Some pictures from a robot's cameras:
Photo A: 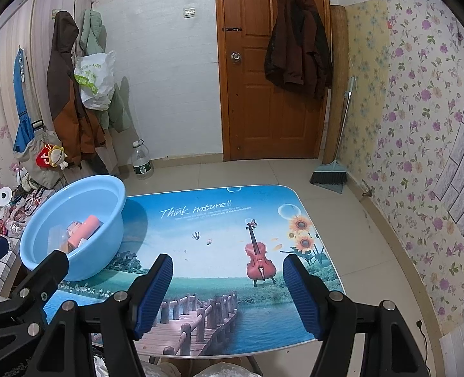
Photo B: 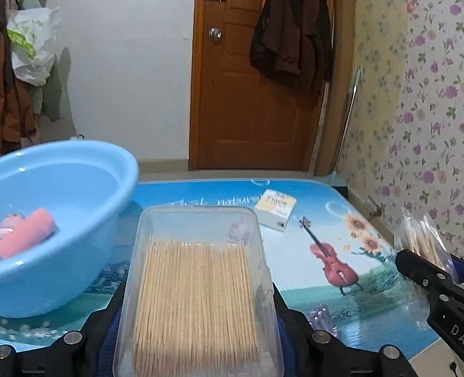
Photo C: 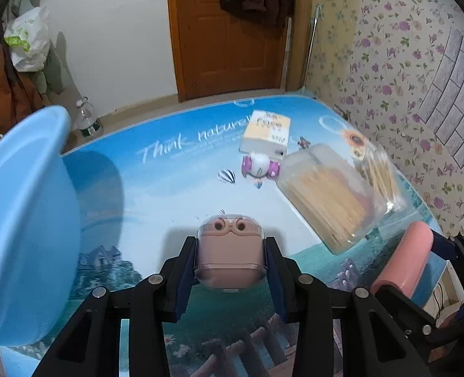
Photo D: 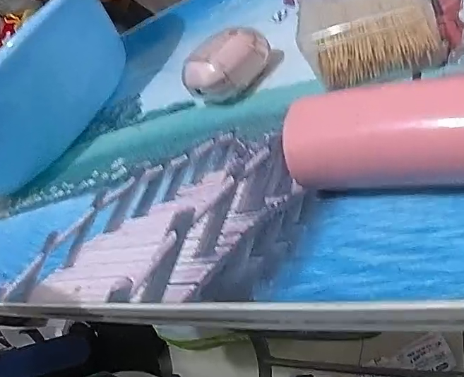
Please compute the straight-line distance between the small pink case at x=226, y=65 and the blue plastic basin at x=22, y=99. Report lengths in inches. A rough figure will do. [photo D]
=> Taking depth into account, the small pink case at x=226, y=65 and the blue plastic basin at x=22, y=99 are 6 inches apart.
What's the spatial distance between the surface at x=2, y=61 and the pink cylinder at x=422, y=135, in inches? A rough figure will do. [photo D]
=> The pink cylinder at x=422, y=135 lies at a distance from the surface at x=2, y=61 of about 10 inches.
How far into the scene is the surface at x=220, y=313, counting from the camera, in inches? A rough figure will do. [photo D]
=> The surface at x=220, y=313 is at a depth of 6 inches.
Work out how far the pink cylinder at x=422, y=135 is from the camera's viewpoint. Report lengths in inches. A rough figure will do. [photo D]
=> The estimated depth of the pink cylinder at x=422, y=135 from the camera is 4 inches.
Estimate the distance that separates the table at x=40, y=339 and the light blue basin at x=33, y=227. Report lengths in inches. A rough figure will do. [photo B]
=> The distance separating the table at x=40, y=339 and the light blue basin at x=33, y=227 is roughly 5 inches.
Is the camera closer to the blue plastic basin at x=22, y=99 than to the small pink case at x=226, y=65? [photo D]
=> no
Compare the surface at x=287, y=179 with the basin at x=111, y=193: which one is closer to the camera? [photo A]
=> When the surface at x=287, y=179 and the basin at x=111, y=193 are compared by distance to the camera, the closer is the basin at x=111, y=193.
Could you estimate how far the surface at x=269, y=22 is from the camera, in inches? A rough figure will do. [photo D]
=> The camera's distance to the surface at x=269, y=22 comes out to 11 inches.
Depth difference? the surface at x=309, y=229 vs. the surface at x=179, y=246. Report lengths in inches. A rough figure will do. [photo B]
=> The surface at x=309, y=229 is more remote from the camera than the surface at x=179, y=246 by 8 inches.
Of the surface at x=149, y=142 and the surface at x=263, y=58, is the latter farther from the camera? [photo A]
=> no
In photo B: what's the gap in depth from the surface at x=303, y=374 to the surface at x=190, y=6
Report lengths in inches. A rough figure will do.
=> The depth offset of the surface at x=190, y=6 relative to the surface at x=303, y=374 is 44 inches.
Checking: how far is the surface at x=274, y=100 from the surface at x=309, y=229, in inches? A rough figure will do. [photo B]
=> Measured point to point, the surface at x=274, y=100 and the surface at x=309, y=229 are 55 inches apart.
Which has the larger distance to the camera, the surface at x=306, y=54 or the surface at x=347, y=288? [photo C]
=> Of the pair the surface at x=306, y=54 and the surface at x=347, y=288, the one farther out is the surface at x=306, y=54.
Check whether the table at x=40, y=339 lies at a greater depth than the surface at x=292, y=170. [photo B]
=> no
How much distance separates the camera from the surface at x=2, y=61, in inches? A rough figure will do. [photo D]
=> The z-distance from the camera to the surface at x=2, y=61 is 10 inches.
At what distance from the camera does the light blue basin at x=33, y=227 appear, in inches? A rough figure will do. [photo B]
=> The light blue basin at x=33, y=227 lies at roughly 9 inches from the camera.
